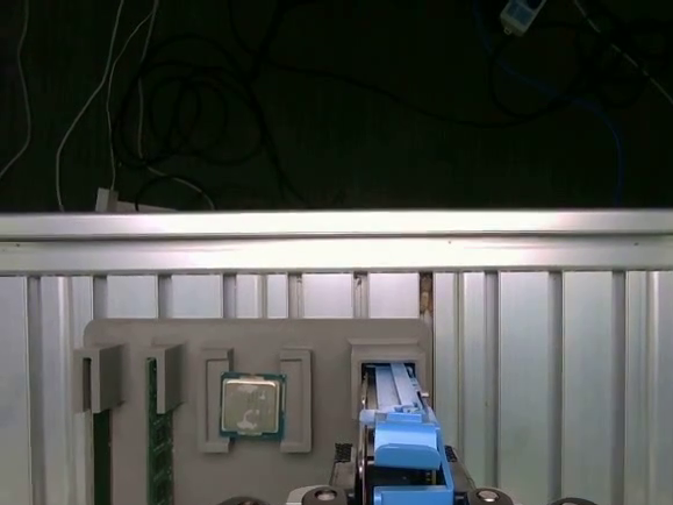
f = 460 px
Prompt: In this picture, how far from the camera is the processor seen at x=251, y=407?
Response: 10.3 in.

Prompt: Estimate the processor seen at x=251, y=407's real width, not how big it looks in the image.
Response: 1.4 in.

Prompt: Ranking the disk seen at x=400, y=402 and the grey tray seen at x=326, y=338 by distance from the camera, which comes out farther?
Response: The grey tray.

